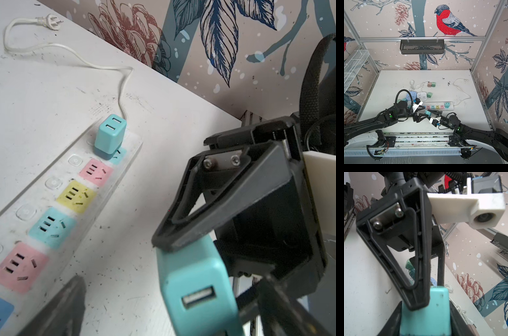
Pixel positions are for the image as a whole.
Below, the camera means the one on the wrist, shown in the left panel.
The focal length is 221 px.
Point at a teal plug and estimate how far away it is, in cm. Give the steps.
Position in the image: (198, 293)
Edge pixels: (167, 311), (232, 291)
Size in pixels = √((232 − 167)² + (311 − 291)²) = 68 px
Actual size ≈ 2.5 cm
Distance from the camera = focal length × actual size ÷ size in pixels = 221 × 2.5 ÷ 68 = 8.1 cm
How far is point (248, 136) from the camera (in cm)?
14.9
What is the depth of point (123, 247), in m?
0.277
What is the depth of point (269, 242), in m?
0.151
